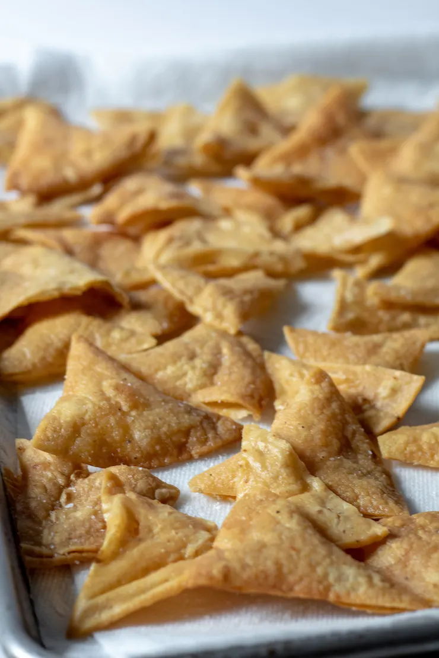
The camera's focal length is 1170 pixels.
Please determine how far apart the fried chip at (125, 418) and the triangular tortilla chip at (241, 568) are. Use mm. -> About 76 millimeters
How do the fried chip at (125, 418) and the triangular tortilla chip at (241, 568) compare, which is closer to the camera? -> The triangular tortilla chip
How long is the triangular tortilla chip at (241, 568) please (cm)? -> About 8.7 centimeters
